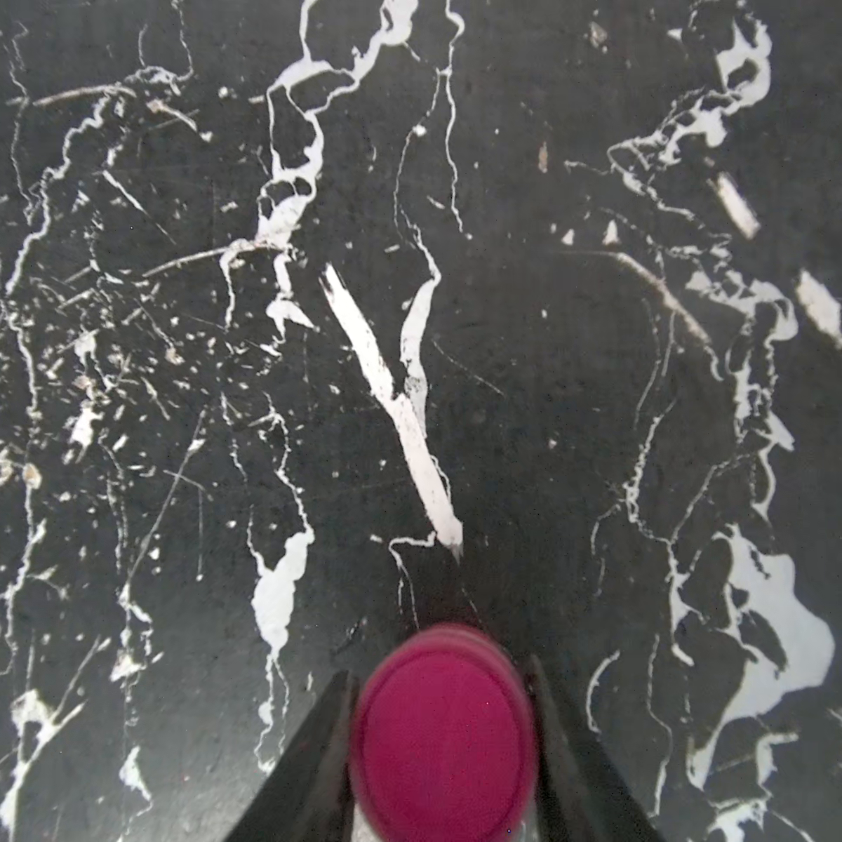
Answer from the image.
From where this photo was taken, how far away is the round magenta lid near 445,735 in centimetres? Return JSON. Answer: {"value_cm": 7.8}
